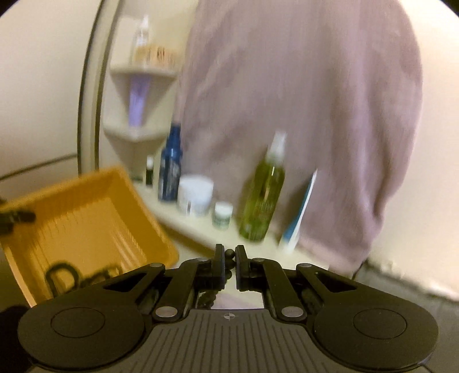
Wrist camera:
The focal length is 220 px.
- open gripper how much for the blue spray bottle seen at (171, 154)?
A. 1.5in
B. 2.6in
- A
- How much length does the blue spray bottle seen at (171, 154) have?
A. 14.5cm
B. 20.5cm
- A
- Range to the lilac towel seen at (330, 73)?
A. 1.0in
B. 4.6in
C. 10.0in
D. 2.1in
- C
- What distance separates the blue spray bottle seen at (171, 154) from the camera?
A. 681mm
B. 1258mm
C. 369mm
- C
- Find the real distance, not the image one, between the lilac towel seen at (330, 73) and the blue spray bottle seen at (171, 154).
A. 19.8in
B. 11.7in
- B
